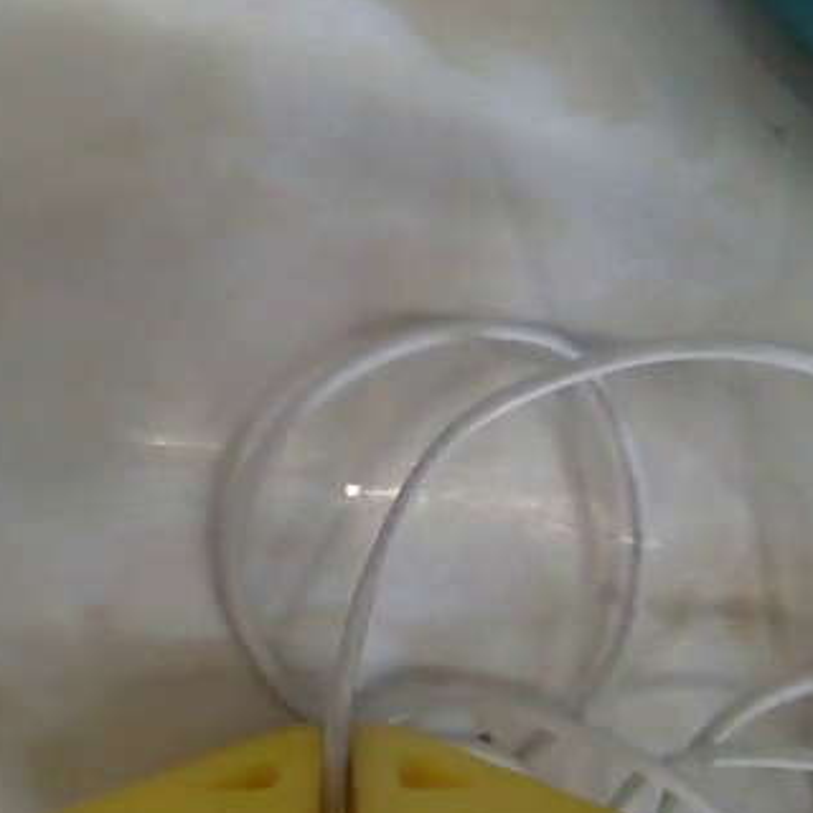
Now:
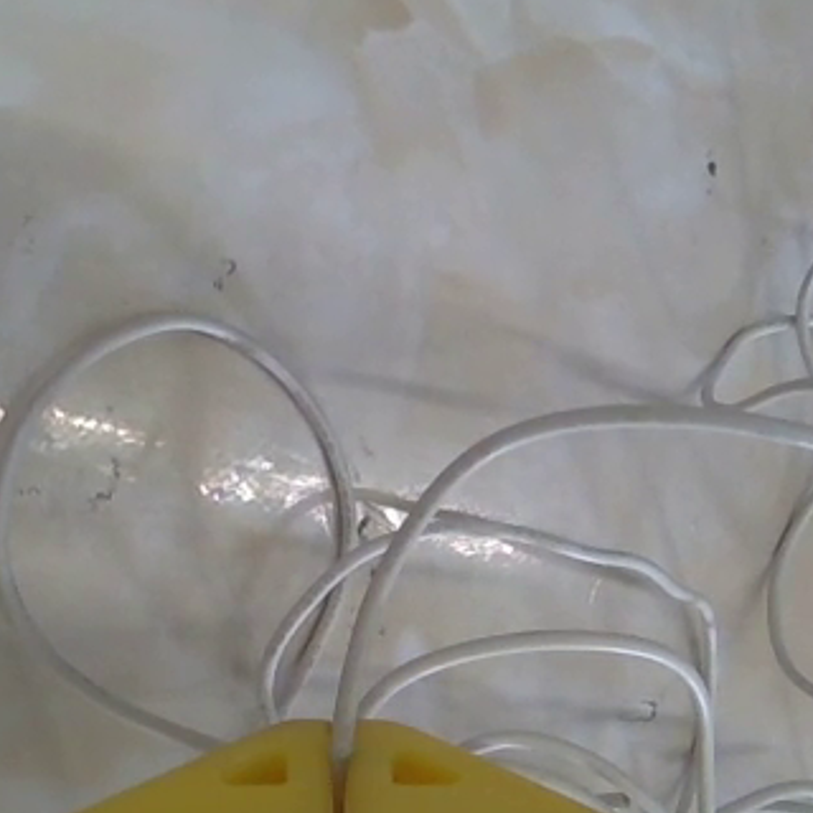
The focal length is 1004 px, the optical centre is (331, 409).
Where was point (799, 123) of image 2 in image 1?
[641, 625]
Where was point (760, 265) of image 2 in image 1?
out of view
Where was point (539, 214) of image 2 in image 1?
out of view
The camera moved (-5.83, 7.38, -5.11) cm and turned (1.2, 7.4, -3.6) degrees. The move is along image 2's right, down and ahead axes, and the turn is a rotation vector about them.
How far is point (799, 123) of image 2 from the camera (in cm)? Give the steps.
Same point in image 1: (641, 625)
Lens distortion: small
Corrected for the turn = (641, 625) rotated by (-1.2, -7.4, 3.6) degrees = (491, 655)
Disparity in y = 655 − 123 = 532 px
Pixels from centre = 655 − 409 = 246 px
Depth = (focal length × move down − pixels from centre × move ahead) ÷ disparity = (1004 × 7.38 − 246 × (-5.11)) ÷ 532 = (7409.52 − (-1257.06)) ÷ 532 = 8666.58 ÷ 532 = 16.3 cm
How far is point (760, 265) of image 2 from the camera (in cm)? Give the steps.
Same point in image 1: out of view, so can't triangulate
Depth by eye ≈ 15.9 cm
